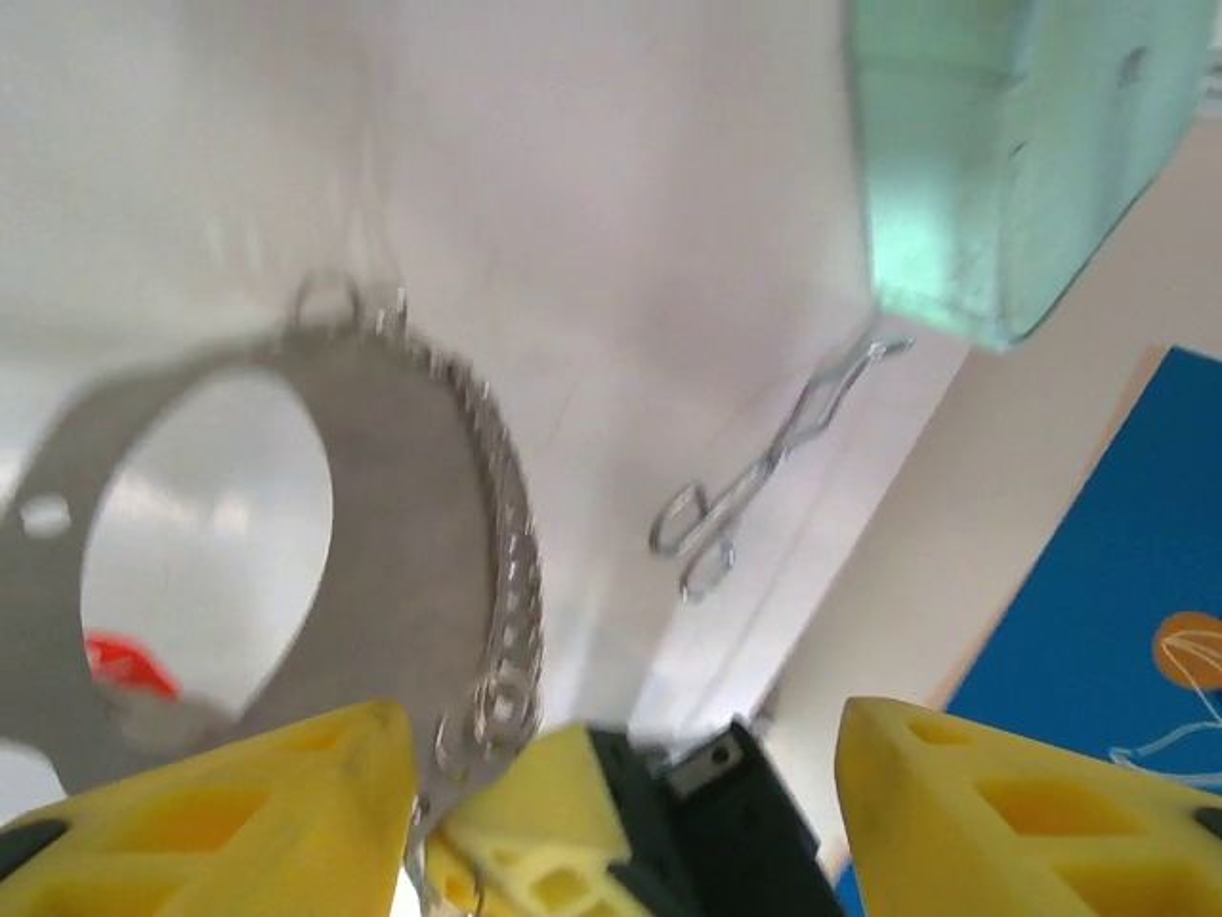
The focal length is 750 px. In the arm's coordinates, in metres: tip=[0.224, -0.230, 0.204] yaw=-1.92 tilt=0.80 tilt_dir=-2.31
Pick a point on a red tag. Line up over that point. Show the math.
Red tag: at (121, 665)
Where the gripper would land: (132, 255)
Offset right in the image ≈ -0.059 m
Offset up in the image ≈ -0.124 m
Image right, in the arm's axes = (cos(yaw), sin(yaw)) = (cos(-1.92), sin(-1.92)) = (-0.342, -0.940)
Image up, in the arm's axes = (-sin(yaw), cos(yaw)) = (0.940, -0.342)
Move = offset right * image right + offset up * image up = -0.059 * (-0.342, -0.940) + (-0.124) * (0.940, -0.342) = (-0.096, 0.098) m
New position = tip + move = (0.224, -0.230) + (-0.096, 0.098) = (0.128, -0.132) m
Distance to move = sqrt((-0.096)^2 + 0.098^2) = 0.137 m
Already lined up (within 0.02 m)? 0.137 >= 0.02, so no
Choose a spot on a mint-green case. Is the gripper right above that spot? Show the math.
Mint-green case: at (1012, 155)
Where the gripper would land: (132, 255)
Offset right in the image ≈ 0.347 m
Offset up in the image ≈ -0.041 m, after correcting for the viewing angle (in raw pixels, the point is above the landing spot)
Image right, in the arm's axes = (cos(yaw), sin(yaw)) = (cos(-1.92), sin(-1.92)) = (-0.342, -0.940)
Image up, in the arm's axes = (-sin(yaw), cos(yaw)) = (0.940, -0.342)
Move = offset right * image right + offset up * image up = 0.347 * (-0.342, -0.940) + (-0.041) * (0.940, -0.342) = (-0.157, -0.312) m
New position = tip + move = (0.224, -0.230) + (-0.157, -0.312) = (0.067, -0.542) m
Distance to move = sqrt((-0.157)^2 + (-0.312)^2) = 0.349 m
Lined up (within 0.02 m)? 0.349 >= 0.02, so no
